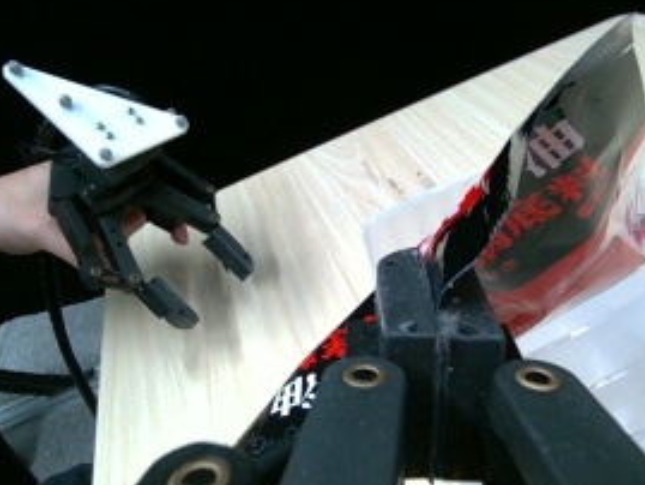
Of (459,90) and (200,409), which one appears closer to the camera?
(200,409)

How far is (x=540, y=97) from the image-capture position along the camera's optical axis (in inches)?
18.52

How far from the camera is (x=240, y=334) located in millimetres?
370

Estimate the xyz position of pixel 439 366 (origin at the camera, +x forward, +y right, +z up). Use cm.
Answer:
(7.7, 1.8, -1.9)

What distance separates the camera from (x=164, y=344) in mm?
390

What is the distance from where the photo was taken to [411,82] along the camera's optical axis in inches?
40.17

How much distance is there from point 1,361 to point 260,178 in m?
1.362

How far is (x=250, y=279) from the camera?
16.20 inches

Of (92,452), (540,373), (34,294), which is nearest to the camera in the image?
(540,373)

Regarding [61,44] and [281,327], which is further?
[61,44]

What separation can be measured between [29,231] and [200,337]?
0.130 meters

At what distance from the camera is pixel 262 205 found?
48.7 cm

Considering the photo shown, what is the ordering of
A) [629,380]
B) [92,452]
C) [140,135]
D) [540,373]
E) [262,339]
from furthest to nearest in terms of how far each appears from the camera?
1. [92,452]
2. [262,339]
3. [140,135]
4. [629,380]
5. [540,373]

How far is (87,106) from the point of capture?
0.998ft

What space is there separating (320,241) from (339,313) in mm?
83

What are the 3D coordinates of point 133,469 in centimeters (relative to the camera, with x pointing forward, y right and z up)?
(31.6, -11.2, -13.5)

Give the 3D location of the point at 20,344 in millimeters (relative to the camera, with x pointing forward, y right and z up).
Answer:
(1562, -864, -294)

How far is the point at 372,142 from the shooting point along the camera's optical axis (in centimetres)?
50.6

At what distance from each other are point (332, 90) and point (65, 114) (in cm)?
73.6

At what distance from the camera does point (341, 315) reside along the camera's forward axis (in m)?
0.350

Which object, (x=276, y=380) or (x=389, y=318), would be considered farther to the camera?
(x=276, y=380)

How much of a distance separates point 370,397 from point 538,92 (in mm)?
485
